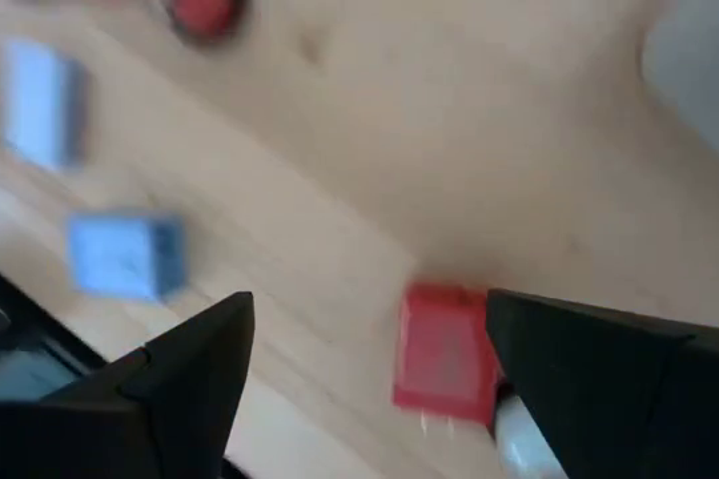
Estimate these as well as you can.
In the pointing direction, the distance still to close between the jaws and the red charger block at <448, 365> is 6 centimeters.
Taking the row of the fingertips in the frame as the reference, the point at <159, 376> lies below it.
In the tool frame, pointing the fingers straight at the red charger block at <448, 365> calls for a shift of 4 centimeters right and 6 centimeters down.
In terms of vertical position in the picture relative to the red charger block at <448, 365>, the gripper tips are further up.
